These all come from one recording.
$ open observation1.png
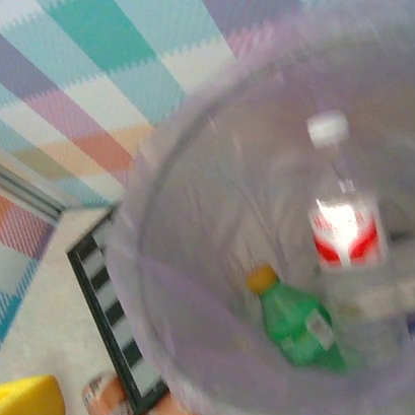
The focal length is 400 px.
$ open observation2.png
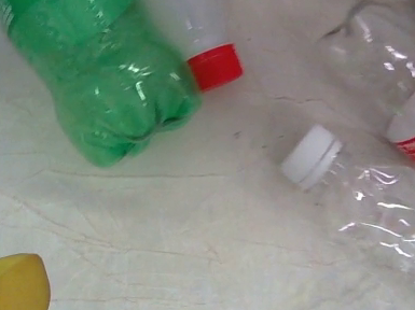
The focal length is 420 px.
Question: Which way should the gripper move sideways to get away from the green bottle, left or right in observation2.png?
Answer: Right

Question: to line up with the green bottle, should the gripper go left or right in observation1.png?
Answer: Right

